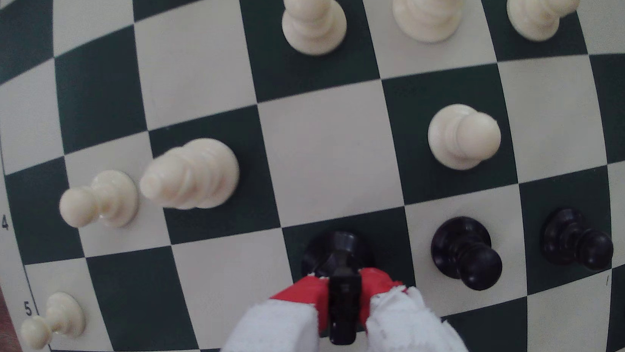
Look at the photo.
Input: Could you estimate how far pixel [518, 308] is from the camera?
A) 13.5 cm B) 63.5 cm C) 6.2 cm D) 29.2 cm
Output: A
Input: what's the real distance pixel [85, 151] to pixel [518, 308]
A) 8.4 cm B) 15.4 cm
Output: B
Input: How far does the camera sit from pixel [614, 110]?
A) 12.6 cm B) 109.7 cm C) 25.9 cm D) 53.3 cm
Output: A
